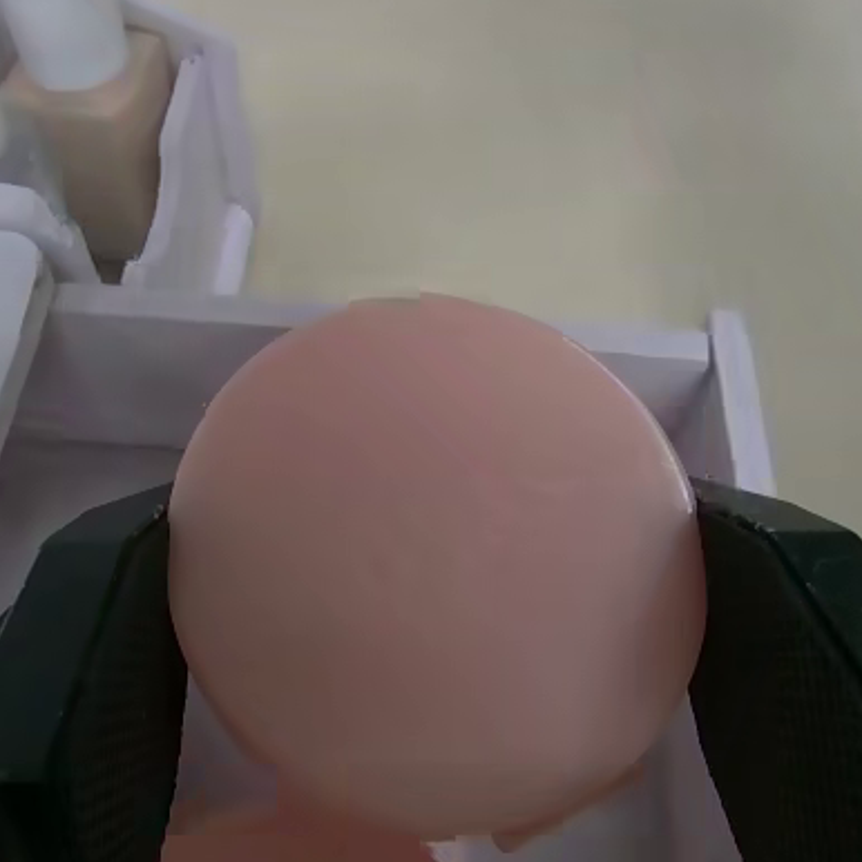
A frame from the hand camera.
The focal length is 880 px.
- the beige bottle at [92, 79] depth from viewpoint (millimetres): 201
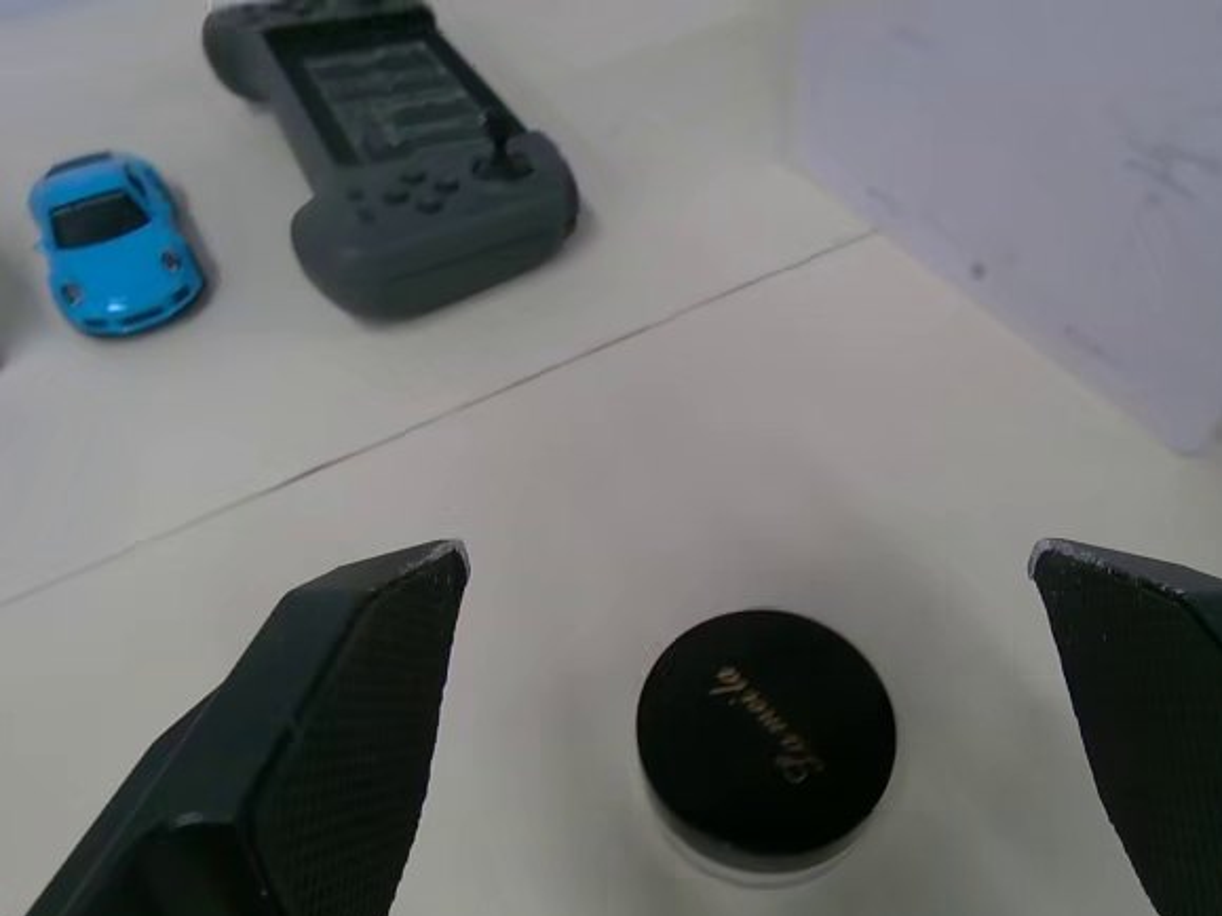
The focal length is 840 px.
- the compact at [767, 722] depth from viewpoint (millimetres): 159
